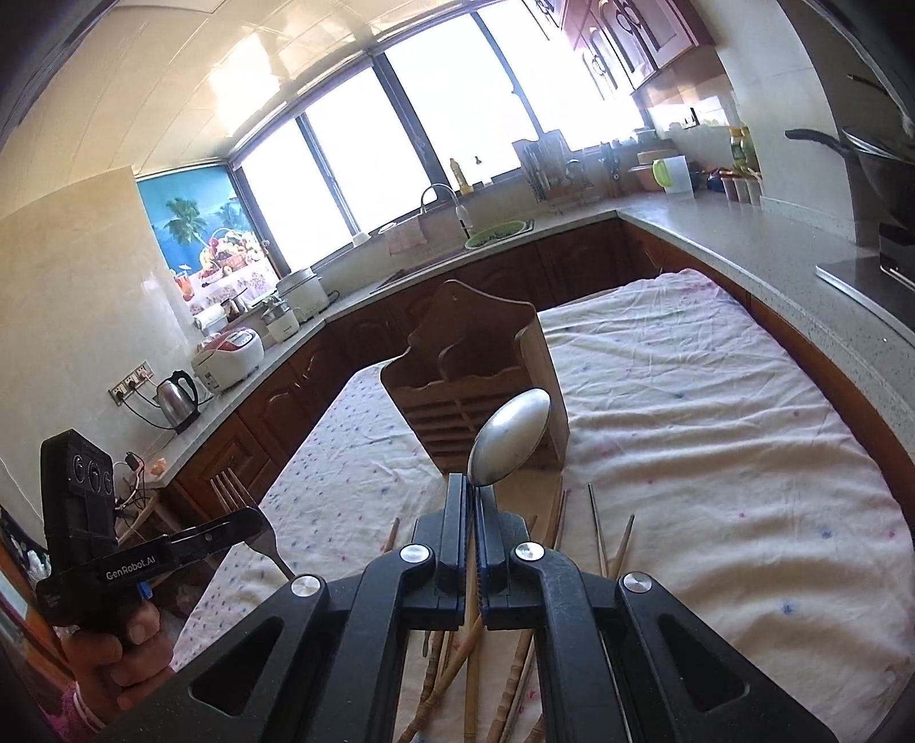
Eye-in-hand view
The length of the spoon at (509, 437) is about 40mm.
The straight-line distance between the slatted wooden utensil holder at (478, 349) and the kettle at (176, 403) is 1438mm.
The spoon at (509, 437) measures 19mm across.
